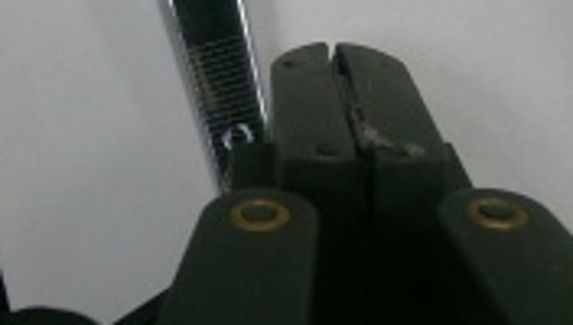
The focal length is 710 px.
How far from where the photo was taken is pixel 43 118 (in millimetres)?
120

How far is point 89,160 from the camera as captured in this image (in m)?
0.117

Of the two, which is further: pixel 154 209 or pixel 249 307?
pixel 154 209

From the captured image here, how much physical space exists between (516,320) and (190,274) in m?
0.029

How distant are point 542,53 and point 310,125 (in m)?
0.046

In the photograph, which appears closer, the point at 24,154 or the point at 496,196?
the point at 496,196

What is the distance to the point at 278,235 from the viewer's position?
0.240 ft

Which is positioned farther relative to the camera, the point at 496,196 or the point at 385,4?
the point at 385,4

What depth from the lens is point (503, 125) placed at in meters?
0.109

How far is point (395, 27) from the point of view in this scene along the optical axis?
115mm

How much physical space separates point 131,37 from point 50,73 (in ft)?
0.051

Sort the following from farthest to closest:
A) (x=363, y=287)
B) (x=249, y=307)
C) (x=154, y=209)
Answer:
(x=154, y=209) → (x=363, y=287) → (x=249, y=307)

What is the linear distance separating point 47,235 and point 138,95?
2.7 cm

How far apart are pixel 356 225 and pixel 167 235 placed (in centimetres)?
4.0

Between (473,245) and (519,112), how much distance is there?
44 mm

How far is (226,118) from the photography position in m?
0.114

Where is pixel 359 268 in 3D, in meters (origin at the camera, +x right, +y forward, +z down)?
(0.009, 0.086, 0.013)

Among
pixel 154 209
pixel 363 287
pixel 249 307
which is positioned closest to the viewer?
pixel 249 307

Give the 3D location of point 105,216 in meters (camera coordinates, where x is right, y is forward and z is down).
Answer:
(-0.029, 0.114, 0.009)

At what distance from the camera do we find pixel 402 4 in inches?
4.57

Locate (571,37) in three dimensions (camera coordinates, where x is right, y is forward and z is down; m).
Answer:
(0.045, 0.111, -0.020)

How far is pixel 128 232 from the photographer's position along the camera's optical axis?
11.3 cm

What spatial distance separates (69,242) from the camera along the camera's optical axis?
0.375ft
